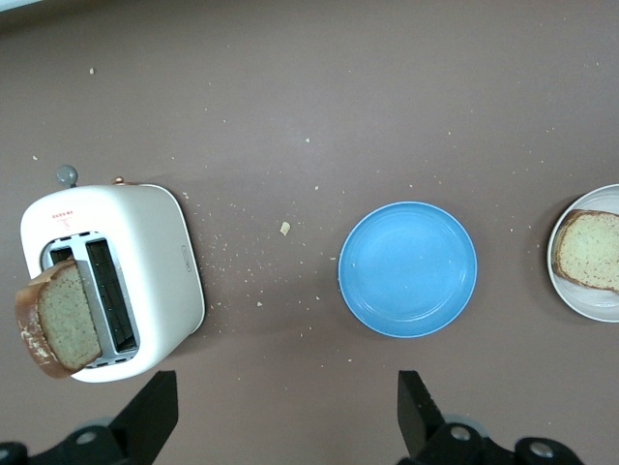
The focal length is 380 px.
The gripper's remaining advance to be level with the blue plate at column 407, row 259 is thirty-nine centimetres.
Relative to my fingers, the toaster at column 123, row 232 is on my left.
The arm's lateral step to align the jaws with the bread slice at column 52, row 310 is twenty-four centimetres left.
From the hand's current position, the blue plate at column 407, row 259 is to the right.
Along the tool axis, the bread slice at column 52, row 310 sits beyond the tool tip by nineteen centimetres.
